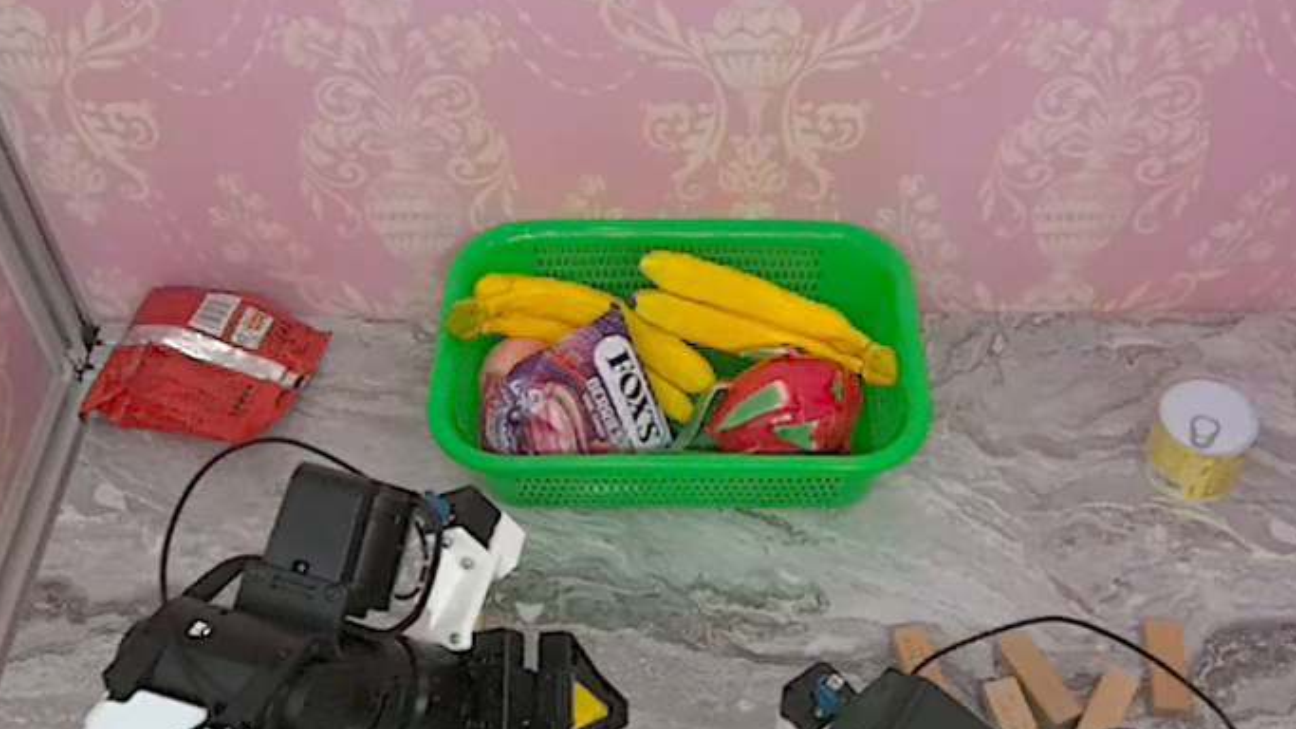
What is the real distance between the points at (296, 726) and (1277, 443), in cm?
88.3
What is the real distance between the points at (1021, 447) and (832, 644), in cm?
25.3
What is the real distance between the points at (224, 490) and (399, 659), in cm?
50.6
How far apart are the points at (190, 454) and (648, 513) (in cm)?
37.8
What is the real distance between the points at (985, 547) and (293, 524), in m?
0.618
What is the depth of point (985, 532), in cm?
109.9
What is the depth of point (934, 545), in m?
1.089
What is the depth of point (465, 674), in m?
0.705
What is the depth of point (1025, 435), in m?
1.162
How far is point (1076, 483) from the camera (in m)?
1.130
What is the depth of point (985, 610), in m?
1.049
